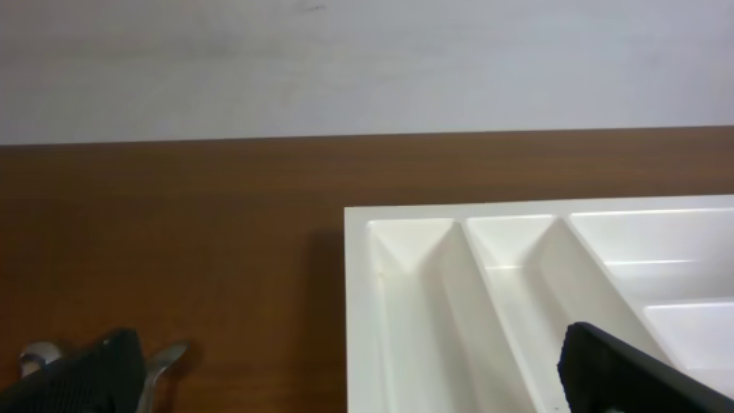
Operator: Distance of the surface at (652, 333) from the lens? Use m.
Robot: 0.253 m
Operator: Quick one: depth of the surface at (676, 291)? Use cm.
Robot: 35.0 cm
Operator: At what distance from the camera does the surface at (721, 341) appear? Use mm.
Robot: 297 mm
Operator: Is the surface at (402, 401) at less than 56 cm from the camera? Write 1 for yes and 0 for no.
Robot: 1
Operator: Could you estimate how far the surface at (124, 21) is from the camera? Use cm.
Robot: 51.2 cm
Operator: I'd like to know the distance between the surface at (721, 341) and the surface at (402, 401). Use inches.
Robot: 8.5 in
